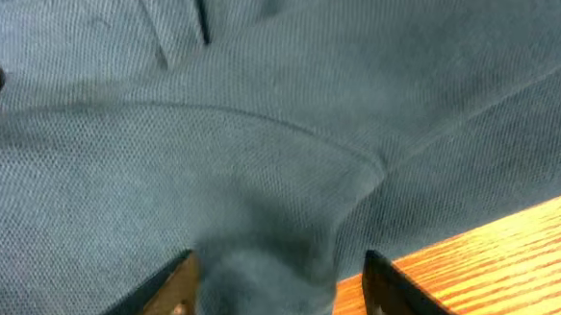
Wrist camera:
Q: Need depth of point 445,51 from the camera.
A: Around 105 mm.
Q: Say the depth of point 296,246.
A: Point 296,246 sits about 110 mm away.
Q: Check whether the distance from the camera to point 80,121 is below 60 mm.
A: no
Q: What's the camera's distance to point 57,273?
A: Estimated at 110 mm.
